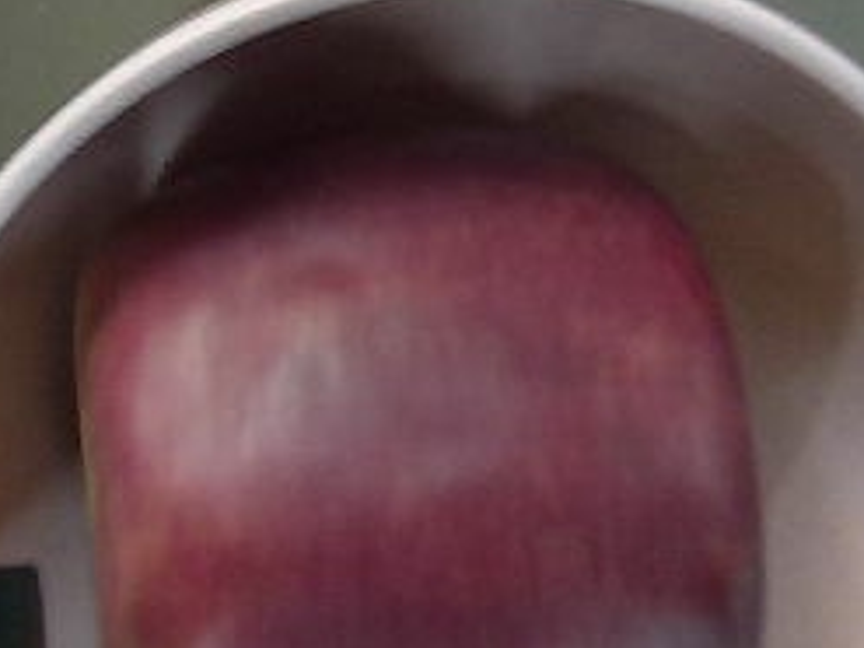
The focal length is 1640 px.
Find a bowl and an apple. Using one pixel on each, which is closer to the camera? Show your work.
Bowl: pixel (851, 257), depth ≈ 18.0 cm
Apple: pixel (414, 436), depth ≈ 15.3 cm
Compare the depths: 15.3 < 18.0
Closer to the camera: apple
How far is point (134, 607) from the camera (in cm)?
15.5
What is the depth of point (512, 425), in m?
0.154
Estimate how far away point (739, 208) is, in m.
0.186
